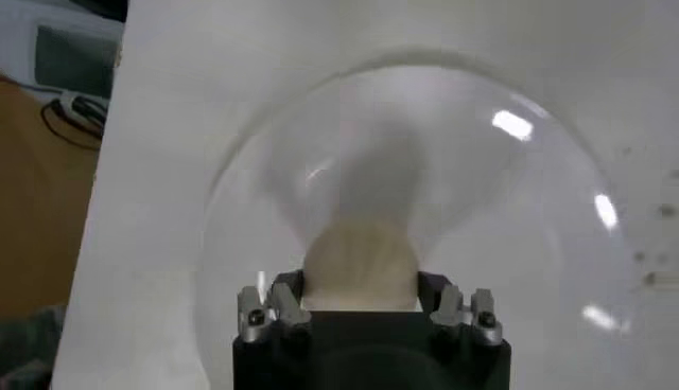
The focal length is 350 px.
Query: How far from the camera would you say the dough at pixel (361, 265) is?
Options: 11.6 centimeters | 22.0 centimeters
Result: 22.0 centimeters
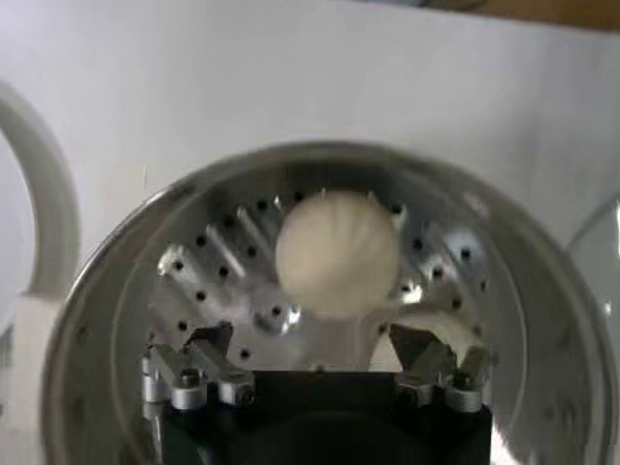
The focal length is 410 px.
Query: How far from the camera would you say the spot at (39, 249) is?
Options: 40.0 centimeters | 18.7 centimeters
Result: 40.0 centimeters
